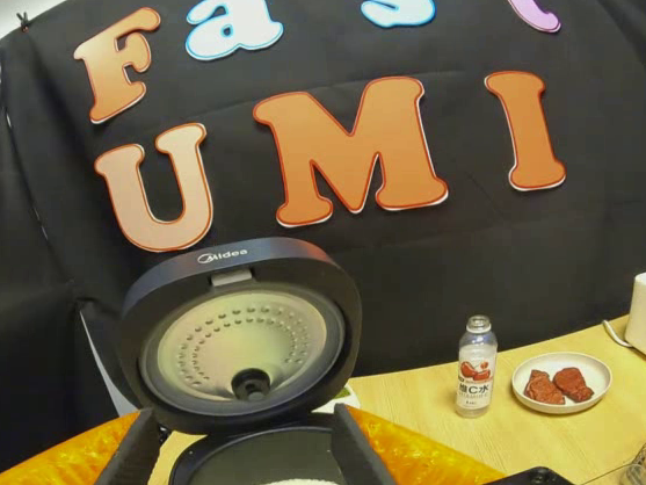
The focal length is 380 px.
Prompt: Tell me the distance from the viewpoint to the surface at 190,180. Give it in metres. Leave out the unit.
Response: 0.764

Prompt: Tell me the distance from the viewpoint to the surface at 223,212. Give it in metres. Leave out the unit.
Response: 0.777

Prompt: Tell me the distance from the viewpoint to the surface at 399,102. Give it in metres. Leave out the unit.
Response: 0.691

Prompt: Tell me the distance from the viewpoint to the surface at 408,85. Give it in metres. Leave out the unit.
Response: 0.682

